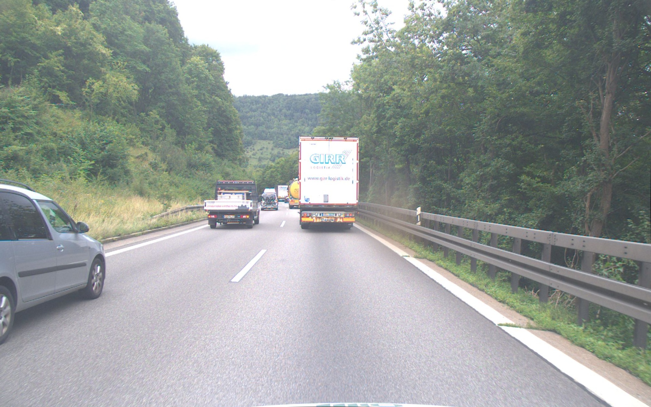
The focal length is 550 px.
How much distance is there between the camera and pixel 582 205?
14.2m

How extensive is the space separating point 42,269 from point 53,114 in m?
53.8

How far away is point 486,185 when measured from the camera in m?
21.4

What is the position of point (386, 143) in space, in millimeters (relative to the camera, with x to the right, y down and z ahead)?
(4878, -4773, 48371)

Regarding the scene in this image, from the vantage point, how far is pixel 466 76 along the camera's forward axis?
2268 cm

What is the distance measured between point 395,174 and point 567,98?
36446 millimetres

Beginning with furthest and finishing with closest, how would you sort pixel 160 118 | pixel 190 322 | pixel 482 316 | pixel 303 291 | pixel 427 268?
1. pixel 160 118
2. pixel 427 268
3. pixel 303 291
4. pixel 482 316
5. pixel 190 322

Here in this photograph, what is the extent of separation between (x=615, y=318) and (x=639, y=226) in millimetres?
5877

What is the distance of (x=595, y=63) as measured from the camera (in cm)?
1411

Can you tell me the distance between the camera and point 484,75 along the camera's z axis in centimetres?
2039

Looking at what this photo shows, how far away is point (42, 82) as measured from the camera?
61.8 m

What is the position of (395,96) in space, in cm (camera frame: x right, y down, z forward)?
(437, -670, 3698)

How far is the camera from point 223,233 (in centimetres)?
2203

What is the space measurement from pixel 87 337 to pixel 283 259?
7792 mm

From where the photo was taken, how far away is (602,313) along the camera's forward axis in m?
7.45

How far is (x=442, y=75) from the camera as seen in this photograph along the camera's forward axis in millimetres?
23892

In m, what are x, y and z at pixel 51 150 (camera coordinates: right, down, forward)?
(-24.39, -4.12, 47.71)

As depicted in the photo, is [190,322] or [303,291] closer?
[190,322]

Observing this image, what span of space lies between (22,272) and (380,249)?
37.8 ft

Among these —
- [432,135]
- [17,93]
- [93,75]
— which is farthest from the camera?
[93,75]

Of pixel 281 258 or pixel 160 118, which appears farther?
pixel 160 118

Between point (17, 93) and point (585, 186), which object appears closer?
point (585, 186)

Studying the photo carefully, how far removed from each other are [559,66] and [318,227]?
13481mm
